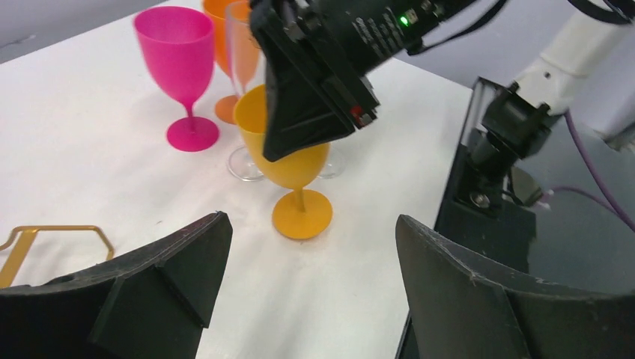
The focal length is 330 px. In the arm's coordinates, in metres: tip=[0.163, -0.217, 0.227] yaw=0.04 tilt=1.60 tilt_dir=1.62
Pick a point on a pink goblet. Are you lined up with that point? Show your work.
Pink goblet: pixel (175, 29)
Going straight down, the gripper lands at: (277, 347)
Error right in the picture ≈ -0.165 m
Error up in the picture ≈ 0.307 m
Picture right, in the arm's axes = (cos(yaw), sin(yaw)) = (cos(0.04), sin(0.04)) = (0.999, 0.040)
Picture up, in the arm's axes = (-sin(yaw), cos(yaw)) = (-0.040, 0.999)
Move = error right × picture right + error up × picture up = -0.165 × (0.999, 0.040) + 0.307 × (-0.040, 0.999) = (-0.177, 0.300) m
Goal = tip + move = (0.163, -0.217) + (-0.177, 0.300) = (-0.014, 0.083) m
Length of the move = √((-0.177)² + 0.300²) = 0.348 m
Lined up (within 0.02 m)? 0.348 ≥ 0.02, so no
